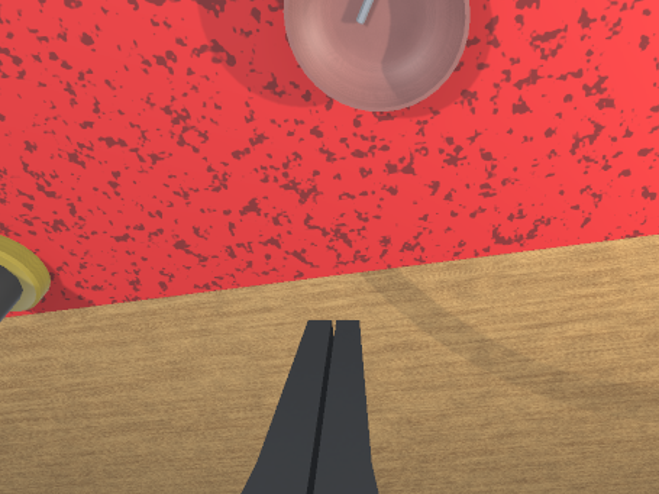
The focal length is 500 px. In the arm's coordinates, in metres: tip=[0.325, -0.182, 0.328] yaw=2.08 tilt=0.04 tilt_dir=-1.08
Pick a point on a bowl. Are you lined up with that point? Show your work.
Bowl: pixel (397, 21)
Spot straight below the gripper: (384, 7)
Gap right in the picture: about 0.010 m
Gap up in the picture: about -0.008 m
Picture right, in the arm's axes = (cos(yaw), sin(yaw)) = (cos(2.08), sin(2.08)) = (-0.487, 0.873)
Picture up, in the arm's axes = (-sin(yaw), cos(yaw)) = (-0.873, -0.487)
Move = gap right * picture right + gap up * picture up = 0.010 * (-0.487, 0.873) + (-0.008) * (-0.873, -0.487) = (0.002, 0.013) m
New position = tip + move = (0.325, -0.182) + (0.002, 0.013) = (0.327, -0.169) m
Length of the move = sqrt(0.002^2 + 0.013^2) = 0.013 m
Lined up (within 0.02 m)? 0.013 < 0.02, so yes
